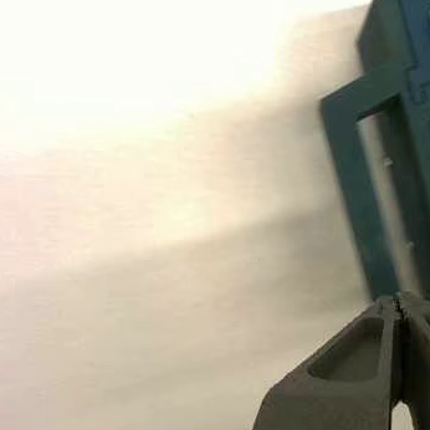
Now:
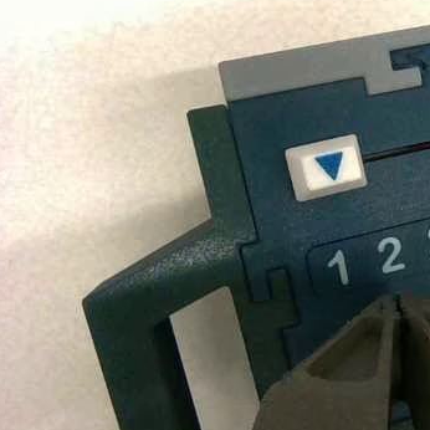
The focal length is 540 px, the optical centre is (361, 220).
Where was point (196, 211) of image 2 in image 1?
hidden
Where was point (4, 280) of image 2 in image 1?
[227, 150]
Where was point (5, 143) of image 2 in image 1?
[228, 60]
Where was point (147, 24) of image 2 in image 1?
out of view
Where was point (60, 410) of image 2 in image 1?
[261, 241]
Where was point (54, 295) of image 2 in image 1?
[257, 160]
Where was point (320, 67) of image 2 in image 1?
out of view
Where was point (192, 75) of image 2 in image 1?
[342, 12]
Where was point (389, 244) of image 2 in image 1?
out of view
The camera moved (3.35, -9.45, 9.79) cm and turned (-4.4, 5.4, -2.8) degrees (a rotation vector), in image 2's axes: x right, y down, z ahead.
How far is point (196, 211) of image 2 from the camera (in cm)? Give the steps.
Match in image 1: hidden, so can't triangulate
Depth: about 22.4 cm
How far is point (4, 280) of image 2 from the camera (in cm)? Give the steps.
Match in image 1: (227, 150)
Lens distortion: small
With the camera's turn undone = (227, 150) rotated by (4.4, -5.4, 2.8) degrees = (174, 97)
Parallax in y = 97 - 280 = -183 px
Pixels from centre = 97 - 220 = -123 px
Depth = (focal length * move down - pixels from centre * move ahead) / parallax = (540 * (-9.45) - (-123) * 9.79) / (-183) = (-5103 - (-1204.17)) / (-183) = -3898.83 / (-183) = 21.3 cm
